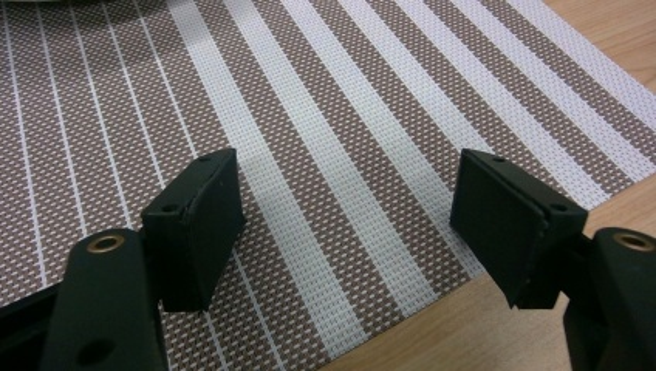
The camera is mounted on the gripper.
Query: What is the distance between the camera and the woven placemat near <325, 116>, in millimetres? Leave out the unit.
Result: 120
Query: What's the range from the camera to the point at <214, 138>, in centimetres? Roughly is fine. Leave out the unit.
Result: 12
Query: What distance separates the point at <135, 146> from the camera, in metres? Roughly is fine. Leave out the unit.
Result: 0.11
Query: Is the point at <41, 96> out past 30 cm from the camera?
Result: No
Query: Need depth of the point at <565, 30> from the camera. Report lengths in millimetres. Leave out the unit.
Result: 142
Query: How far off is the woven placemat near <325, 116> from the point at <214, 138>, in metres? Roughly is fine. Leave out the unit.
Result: 0.04
